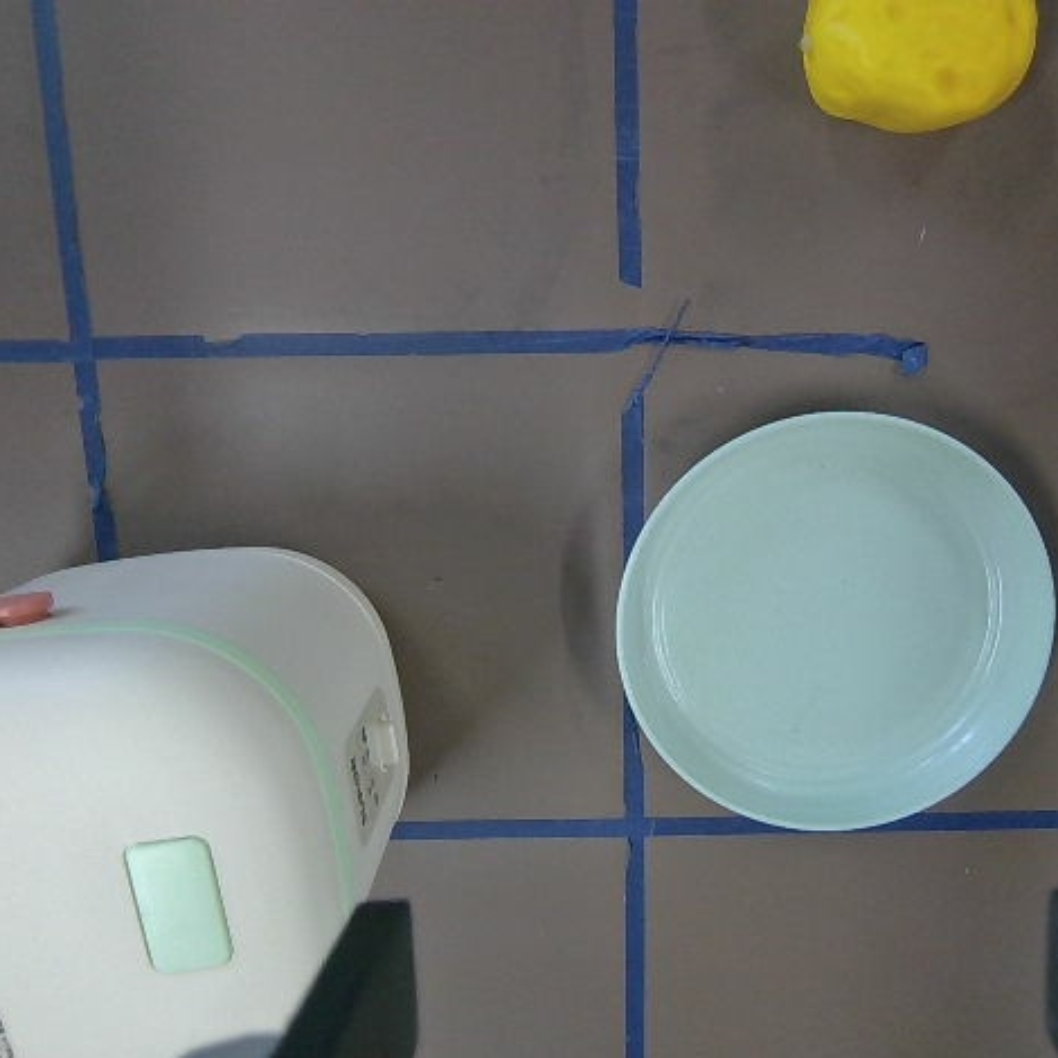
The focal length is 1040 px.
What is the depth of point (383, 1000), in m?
0.129
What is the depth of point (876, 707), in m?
0.503
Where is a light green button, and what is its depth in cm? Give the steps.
Pixel: (174, 872)
Opposite edges: (137, 914), (219, 895)
Apparent size = sqrt((219 - 137)^2 + (914 - 895)^2) = 84 px
Actual size ≈ 2.6 cm
Distance = focal length * actual size / apparent size = 1040 * 2.6 / 84 = 32.2 cm
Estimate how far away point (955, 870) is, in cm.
53.2
